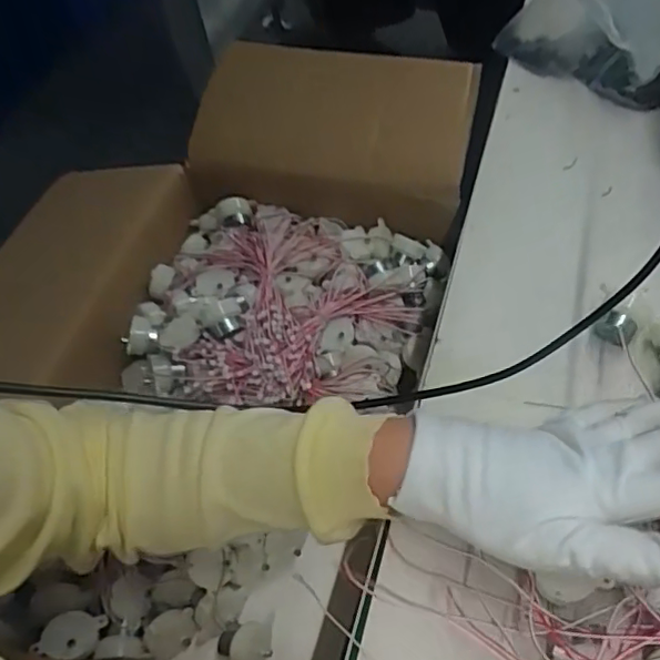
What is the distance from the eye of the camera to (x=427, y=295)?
0.572m

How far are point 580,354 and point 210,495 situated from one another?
233 millimetres

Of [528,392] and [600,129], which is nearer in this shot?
[528,392]

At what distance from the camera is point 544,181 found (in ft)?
1.623

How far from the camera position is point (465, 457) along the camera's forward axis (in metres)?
0.274

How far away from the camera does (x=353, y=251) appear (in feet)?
1.948

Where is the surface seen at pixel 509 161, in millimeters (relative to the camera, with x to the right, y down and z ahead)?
(152, -137, 520)

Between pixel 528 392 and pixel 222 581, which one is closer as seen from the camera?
pixel 528 392

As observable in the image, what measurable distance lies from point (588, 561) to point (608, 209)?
12.77 inches

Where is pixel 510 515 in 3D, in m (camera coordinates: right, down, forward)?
(0.079, 0.082, 0.256)

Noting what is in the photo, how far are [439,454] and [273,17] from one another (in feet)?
6.282

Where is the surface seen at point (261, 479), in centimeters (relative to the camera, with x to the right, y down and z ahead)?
(-3.2, 7.7, 32.1)

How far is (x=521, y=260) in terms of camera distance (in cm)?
43.9

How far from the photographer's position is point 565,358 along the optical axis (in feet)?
1.206

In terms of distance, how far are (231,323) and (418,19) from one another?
1.282 metres

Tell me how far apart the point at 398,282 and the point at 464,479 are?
32.3cm

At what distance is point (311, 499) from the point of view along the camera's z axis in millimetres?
310

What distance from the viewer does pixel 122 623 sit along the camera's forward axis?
17.49 inches

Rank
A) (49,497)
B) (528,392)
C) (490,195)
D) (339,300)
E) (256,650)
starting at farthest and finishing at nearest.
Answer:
(339,300) > (490,195) > (256,650) > (528,392) > (49,497)

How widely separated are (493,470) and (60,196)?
0.529 metres

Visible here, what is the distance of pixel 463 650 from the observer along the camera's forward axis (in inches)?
10.93

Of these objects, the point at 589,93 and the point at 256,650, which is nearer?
the point at 256,650

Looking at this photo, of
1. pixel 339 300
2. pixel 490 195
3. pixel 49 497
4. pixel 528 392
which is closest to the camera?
pixel 49 497
